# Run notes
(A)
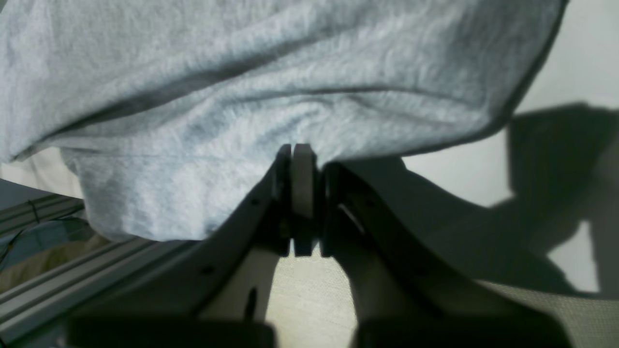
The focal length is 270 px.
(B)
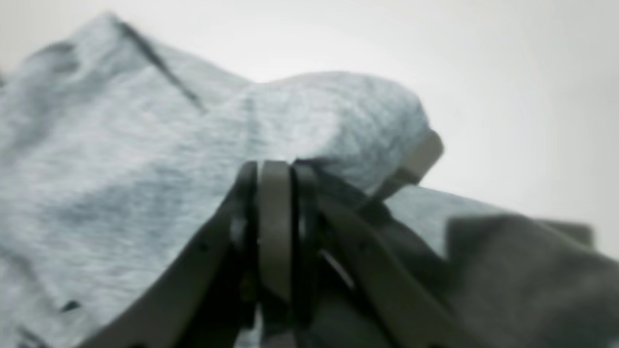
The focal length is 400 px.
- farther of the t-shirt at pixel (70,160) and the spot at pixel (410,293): The t-shirt at pixel (70,160)
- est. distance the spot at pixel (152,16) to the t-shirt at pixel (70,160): 8 centimetres
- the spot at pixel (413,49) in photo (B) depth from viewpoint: 17 centimetres
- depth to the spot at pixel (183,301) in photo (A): 5 centimetres
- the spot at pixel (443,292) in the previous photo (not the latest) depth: 5 centimetres
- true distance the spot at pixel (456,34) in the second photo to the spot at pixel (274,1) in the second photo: 8 centimetres
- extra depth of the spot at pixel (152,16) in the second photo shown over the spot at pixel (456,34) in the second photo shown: 3 centimetres
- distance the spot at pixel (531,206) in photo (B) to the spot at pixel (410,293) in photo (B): 11 centimetres
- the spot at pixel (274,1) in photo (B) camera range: 19 centimetres
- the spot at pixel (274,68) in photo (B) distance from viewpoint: 18 centimetres
